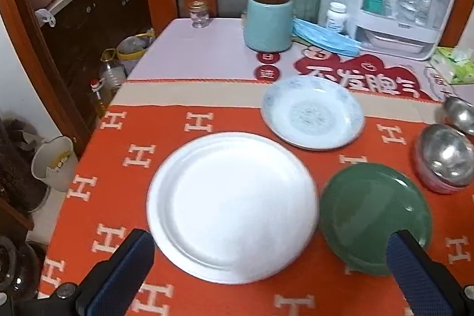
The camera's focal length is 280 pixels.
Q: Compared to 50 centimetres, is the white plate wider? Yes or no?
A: No
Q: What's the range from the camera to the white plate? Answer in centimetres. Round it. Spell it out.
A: Thirty-seven centimetres
